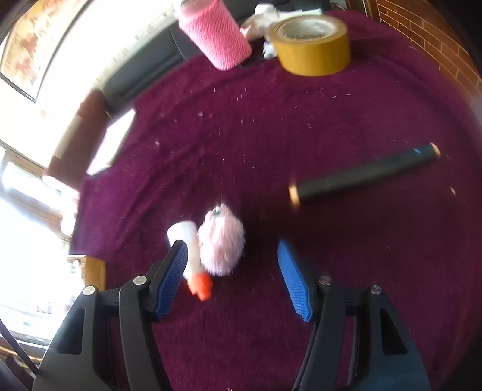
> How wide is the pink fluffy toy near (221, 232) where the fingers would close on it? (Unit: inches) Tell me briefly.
It's about 1.4 inches across.
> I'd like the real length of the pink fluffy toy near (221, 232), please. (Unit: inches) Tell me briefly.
Approximately 2.2 inches.
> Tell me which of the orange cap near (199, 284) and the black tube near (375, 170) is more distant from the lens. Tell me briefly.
The orange cap is deeper.
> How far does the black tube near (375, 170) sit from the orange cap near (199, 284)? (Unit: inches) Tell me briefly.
About 6.7 inches, straight-line.
